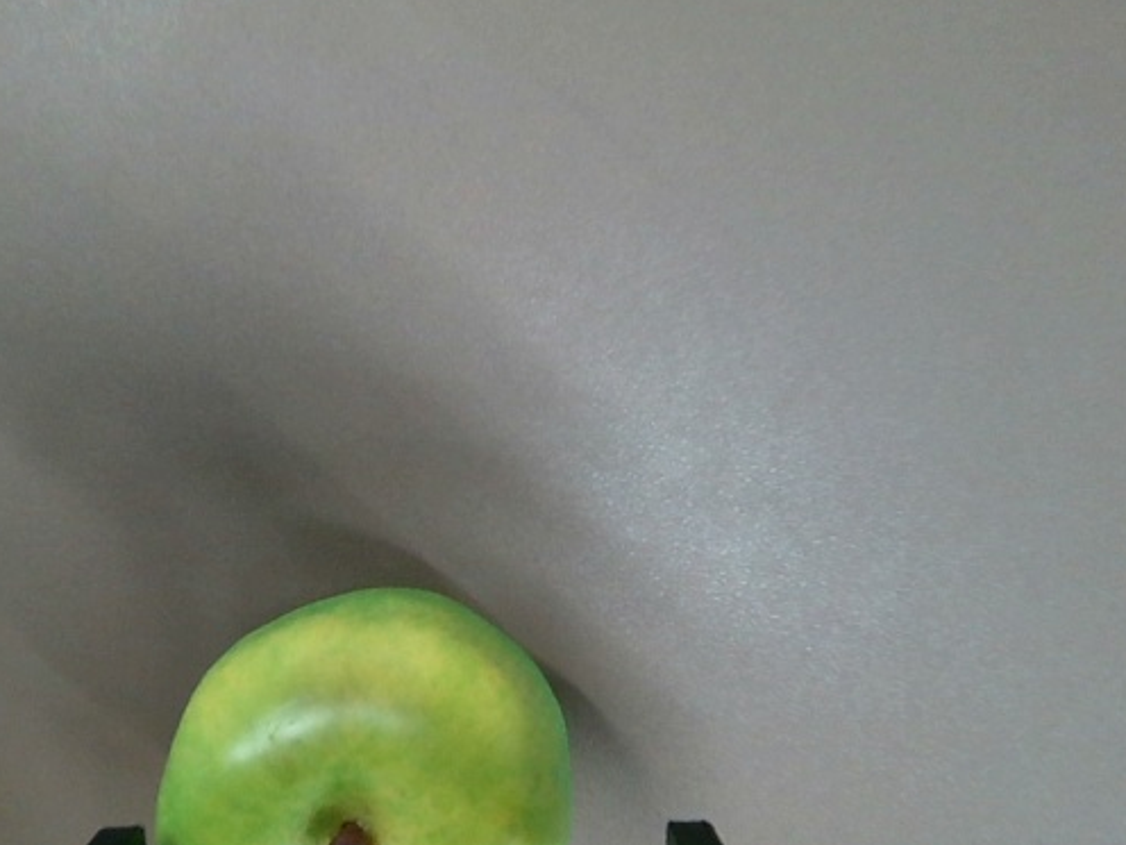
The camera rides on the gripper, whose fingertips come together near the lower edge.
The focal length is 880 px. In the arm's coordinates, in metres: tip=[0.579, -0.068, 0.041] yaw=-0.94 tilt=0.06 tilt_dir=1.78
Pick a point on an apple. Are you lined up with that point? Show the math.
Apple: pixel (364, 807)
Going straight down, the gripper lands at: (408, 839)
Error right in the image ≈ -0.006 m
Error up in the image ≈ 0.014 m
Image right, in the arm's axes = (cos(yaw), sin(yaw)) = (cos(-0.94), sin(-0.94)) = (0.590, -0.808)
Image up, in the arm's axes = (-sin(yaw), cos(yaw)) = (0.808, 0.590)
Move = error right × image right + error up × image up = -0.006 × (0.590, -0.808) + 0.014 × (0.808, 0.590) = (0.008, 0.013) m
New position = tip + move = (0.579, -0.068) + (0.008, 0.013) = (0.587, -0.055) m
Length of the move = √(0.008² + 0.013²) = 0.015 m
Lined up (within 0.02 m)? 0.015 < 0.02, so yes
